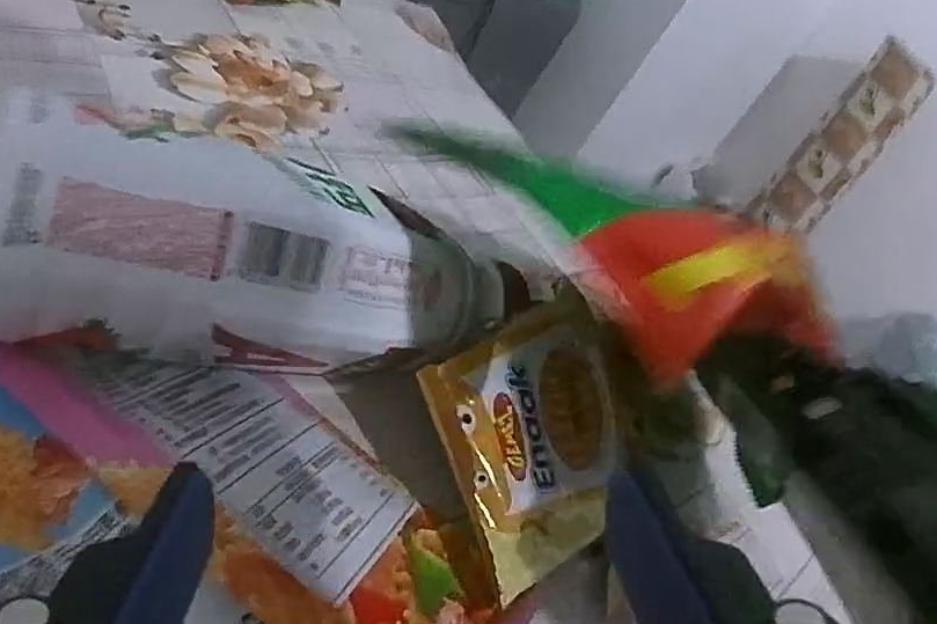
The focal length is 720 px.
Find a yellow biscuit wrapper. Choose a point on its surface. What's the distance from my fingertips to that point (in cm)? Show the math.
Where the fingertips would meet: pixel (398, 490), depth: about 13.1 cm
Yellow biscuit wrapper: pixel (526, 415), depth: about 21.8 cm
Ahead = object depth - fingertip depth = 21.8 - 13.1 = 8.7 cm
Right of the fingertips: about 3.9 cm
Down from the fingertips: about 0.0 cm
Total distance = sqrt(ahead^2 + right^2 + down^2) = sqrt(8.7^2 + 3.9^2 + 0.0^2) = 9.5 cm
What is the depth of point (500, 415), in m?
0.212
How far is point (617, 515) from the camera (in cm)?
10.5
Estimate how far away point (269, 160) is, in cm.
19.6
